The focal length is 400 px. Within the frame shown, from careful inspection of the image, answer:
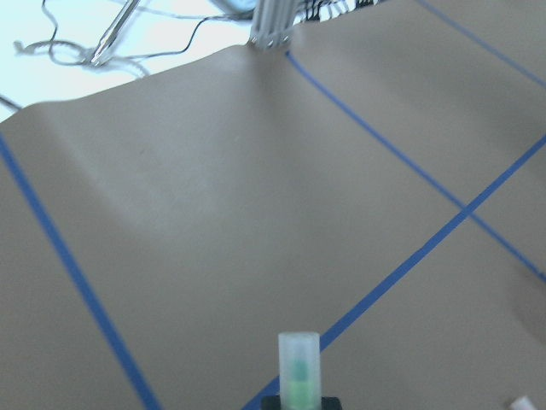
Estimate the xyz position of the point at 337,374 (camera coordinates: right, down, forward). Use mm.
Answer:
(60, 157, 370)

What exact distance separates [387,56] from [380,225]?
0.427 metres

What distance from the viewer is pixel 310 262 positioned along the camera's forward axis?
1.461 ft

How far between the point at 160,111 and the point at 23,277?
28.2cm

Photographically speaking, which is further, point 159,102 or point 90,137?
point 159,102

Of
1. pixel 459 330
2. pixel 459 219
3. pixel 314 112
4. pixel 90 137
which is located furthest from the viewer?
pixel 314 112

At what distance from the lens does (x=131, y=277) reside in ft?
1.291

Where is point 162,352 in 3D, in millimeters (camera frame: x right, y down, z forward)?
(-99, 130, 353)

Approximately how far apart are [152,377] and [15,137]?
342 mm

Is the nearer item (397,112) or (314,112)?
(314,112)

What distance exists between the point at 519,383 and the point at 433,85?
532mm

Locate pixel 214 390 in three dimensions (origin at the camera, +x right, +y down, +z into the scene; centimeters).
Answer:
(-5.0, 15.8, 34.1)

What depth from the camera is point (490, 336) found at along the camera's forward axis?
0.428 m

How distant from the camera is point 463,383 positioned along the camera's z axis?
38.8 cm

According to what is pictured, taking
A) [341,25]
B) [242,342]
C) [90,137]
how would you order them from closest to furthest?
1. [242,342]
2. [90,137]
3. [341,25]

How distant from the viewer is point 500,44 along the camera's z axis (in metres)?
0.905

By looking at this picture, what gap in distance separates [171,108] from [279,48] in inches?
10.09

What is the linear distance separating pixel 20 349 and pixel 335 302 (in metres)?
0.293

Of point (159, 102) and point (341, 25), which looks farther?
point (341, 25)

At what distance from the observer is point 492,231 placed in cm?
53.3

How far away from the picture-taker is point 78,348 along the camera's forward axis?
0.342m

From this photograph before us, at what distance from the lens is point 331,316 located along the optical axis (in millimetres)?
407

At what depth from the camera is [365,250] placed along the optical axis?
18.56 inches
